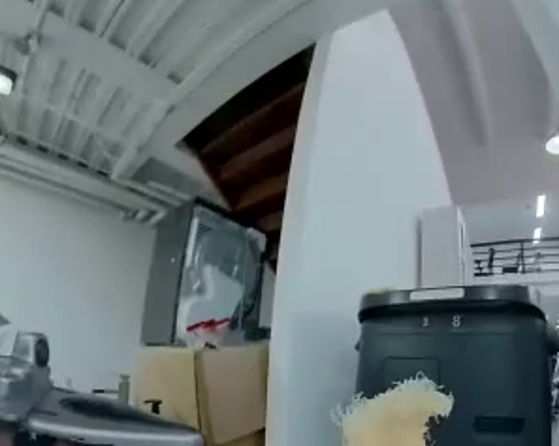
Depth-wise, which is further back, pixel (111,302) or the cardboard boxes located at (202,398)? pixel (111,302)
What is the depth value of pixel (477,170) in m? 3.86 metres
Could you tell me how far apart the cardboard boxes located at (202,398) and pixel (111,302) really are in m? 2.92 metres
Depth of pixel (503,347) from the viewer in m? 0.49 metres
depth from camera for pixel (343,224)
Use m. 1.22 metres
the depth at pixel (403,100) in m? 2.49 metres
